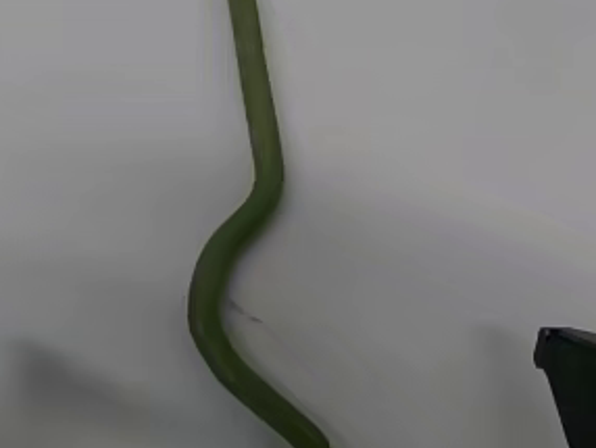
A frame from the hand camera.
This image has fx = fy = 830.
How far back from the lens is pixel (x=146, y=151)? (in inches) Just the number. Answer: 4.5
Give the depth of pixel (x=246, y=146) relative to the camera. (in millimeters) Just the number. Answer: 118
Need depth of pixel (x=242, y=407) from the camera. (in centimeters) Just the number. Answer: 10.9
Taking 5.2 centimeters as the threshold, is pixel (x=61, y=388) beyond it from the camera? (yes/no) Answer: Yes.
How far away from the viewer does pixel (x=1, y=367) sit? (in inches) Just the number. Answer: 4.1
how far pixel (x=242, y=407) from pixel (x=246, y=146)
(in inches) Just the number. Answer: 1.4
